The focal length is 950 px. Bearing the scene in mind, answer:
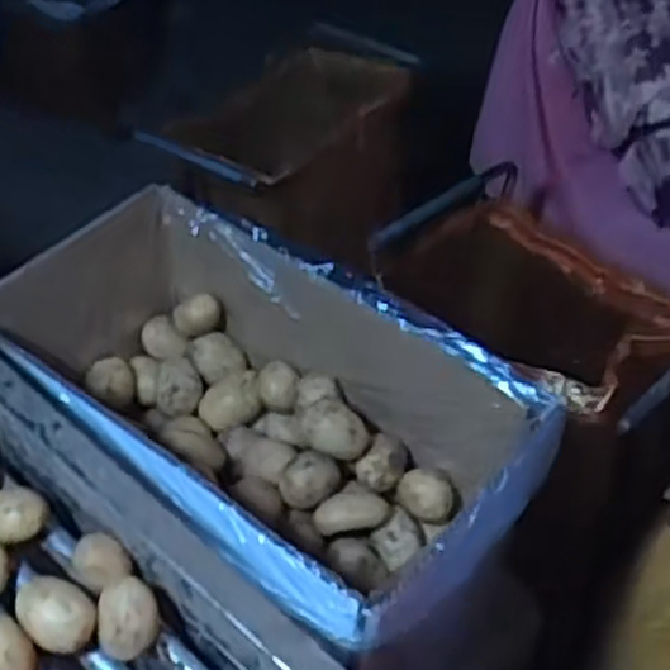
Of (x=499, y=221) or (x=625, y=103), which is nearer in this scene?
(x=625, y=103)

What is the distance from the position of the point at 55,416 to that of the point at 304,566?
0.644 feet

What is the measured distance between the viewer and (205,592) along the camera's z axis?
0.568 metres

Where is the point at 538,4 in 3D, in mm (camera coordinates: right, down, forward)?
(237, -384, 1130)

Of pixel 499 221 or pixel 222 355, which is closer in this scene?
pixel 222 355

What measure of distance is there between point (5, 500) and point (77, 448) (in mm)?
57

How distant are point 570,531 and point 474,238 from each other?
1.101 ft

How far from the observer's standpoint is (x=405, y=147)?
1.288 metres

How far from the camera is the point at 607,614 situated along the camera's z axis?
106.2 centimetres

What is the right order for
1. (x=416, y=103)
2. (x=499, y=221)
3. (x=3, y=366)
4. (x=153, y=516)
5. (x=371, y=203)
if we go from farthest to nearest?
(x=371, y=203)
(x=416, y=103)
(x=499, y=221)
(x=3, y=366)
(x=153, y=516)

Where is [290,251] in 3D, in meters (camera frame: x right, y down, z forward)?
(-0.038, -0.071, 0.811)

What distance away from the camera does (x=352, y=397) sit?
0.840 meters

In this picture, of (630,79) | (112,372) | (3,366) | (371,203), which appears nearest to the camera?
(3,366)

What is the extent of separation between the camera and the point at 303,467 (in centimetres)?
79.3

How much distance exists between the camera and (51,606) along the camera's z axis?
1.825 ft

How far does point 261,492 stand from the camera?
808mm

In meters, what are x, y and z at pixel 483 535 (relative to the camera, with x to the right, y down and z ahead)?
(0.098, 0.133, 0.630)

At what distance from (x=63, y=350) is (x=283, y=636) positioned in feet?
1.313

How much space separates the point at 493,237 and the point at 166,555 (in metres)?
0.621

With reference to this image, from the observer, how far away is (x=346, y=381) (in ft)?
2.721

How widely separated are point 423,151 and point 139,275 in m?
0.552

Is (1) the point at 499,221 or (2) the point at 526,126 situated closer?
(1) the point at 499,221

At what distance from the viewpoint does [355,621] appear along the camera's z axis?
1.897 feet
